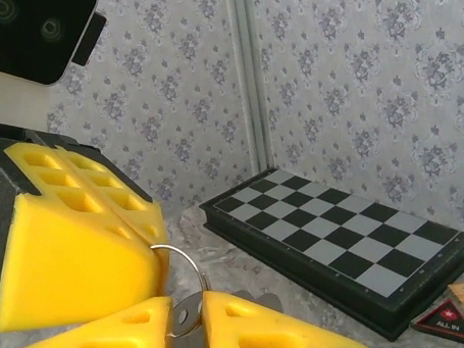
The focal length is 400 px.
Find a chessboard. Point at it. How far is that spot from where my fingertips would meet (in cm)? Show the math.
Where the fingertips would meet: at (188, 313), depth ≈ 9.3 cm
Chessboard: at (378, 261), depth ≈ 48.7 cm
Ahead = object depth − fingertip depth = 48.7 − 9.3 = 39.4 cm
Right of the fingertips ≈ 23.9 cm
Down from the fingertips ≈ 8.6 cm
Total distance = √(ahead² + right² + down²) = √(39.4² + 23.9² + 8.6²) = 46.9 cm
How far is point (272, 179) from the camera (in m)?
0.739
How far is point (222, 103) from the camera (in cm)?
83.5
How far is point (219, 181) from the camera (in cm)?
88.4
